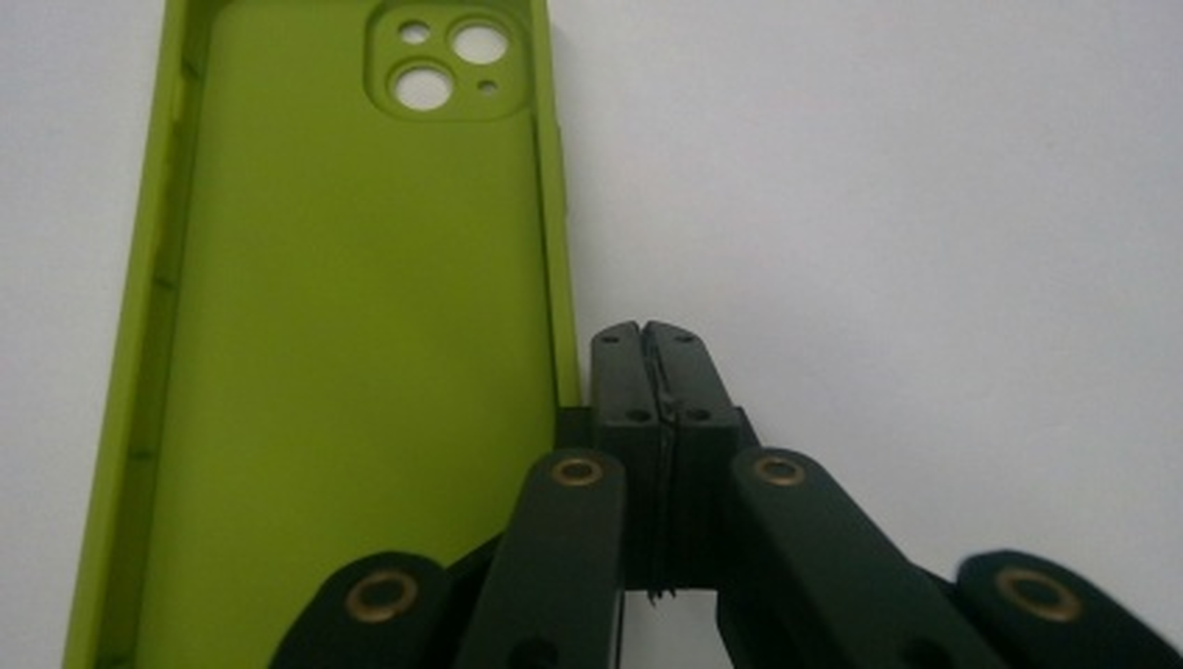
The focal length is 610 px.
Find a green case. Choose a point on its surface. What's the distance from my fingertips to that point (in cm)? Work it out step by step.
Where the fingertips would meet: pixel (638, 369), depth ≈ 11.2 cm
Green case: pixel (347, 369), depth ≈ 9.9 cm
Forward = object depth - fingertip depth = 9.9 - 11.2 = -1.3 cm
Right of the fingertips ≈ -4.8 cm
Down from the fingertips ≈ -0.1 cm
Straight-line distance = sqrt(forward^2 + right^2 + down^2) = sqrt((-1.3)^2 + (-4.8)^2 + (-0.1)^2) = 5.0 cm
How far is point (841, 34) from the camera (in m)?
0.157
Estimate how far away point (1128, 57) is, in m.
0.167
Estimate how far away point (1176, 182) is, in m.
0.153
